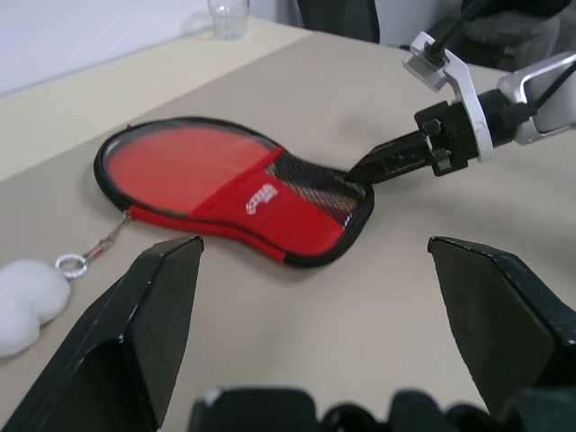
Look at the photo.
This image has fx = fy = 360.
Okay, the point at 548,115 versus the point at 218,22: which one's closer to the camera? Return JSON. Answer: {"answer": "point at 548,115"}
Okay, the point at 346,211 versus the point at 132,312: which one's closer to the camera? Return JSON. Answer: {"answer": "point at 132,312"}
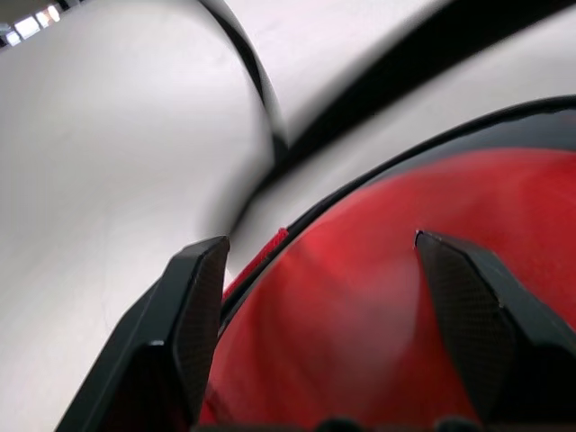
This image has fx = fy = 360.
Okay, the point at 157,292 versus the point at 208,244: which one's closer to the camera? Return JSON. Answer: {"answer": "point at 157,292"}
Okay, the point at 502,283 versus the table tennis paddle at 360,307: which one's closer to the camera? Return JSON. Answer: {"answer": "point at 502,283"}
